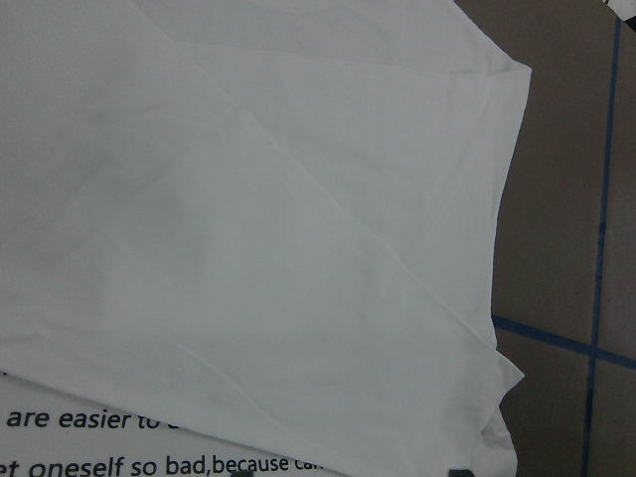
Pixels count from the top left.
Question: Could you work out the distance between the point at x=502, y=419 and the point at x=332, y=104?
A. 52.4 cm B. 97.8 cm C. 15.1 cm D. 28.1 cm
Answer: D

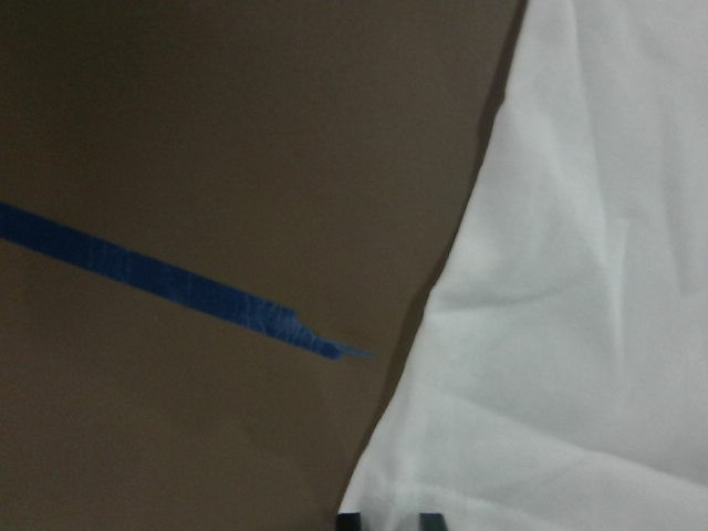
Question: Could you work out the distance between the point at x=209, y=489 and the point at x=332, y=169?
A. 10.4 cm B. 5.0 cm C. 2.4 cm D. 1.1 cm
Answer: A

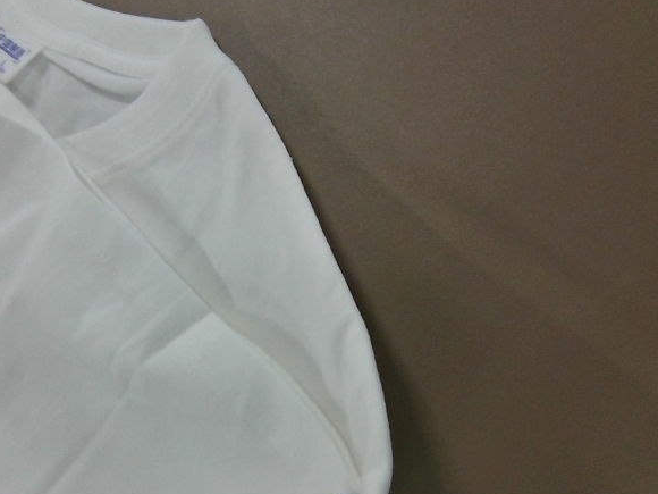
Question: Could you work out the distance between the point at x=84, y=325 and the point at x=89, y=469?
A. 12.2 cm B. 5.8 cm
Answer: B

